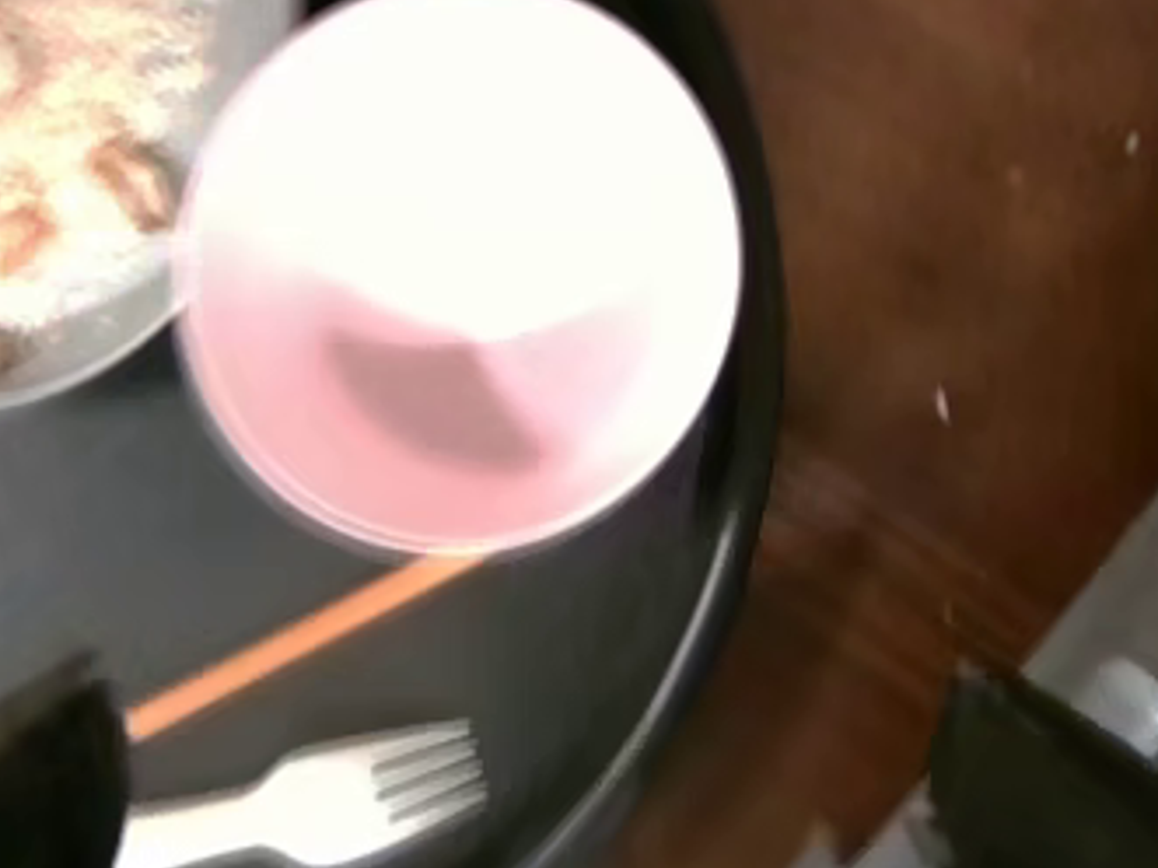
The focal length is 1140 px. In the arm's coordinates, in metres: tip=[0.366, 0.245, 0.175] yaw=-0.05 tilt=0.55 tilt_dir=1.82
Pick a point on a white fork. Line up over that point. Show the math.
White fork: pixel (295, 803)
Going straight down, the gripper lands at: (664, 517)
Gap right in the image: about -0.088 m
Gap up in the image: about -0.069 m
Image right, in the arm's axes = (cos(yaw), sin(yaw)) = (cos(-0.05), sin(-0.05)) = (0.999, -0.050)
Image up, in the arm's axes = (-sin(yaw), cos(yaw)) = (0.050, 0.999)
Move = gap right * image right + gap up * image up = -0.088 * (0.999, -0.050) + (-0.069) * (0.050, 0.999) = (-0.091, -0.065) m
Goal = tip + move = (0.366, 0.245) + (-0.091, -0.065) = (0.275, 0.180) m
Length of the move = sqrt((-0.091)^2 + (-0.065)^2) = 0.112 m
Lined up already (within 0.02 m)? 0.112 >= 0.02, so no
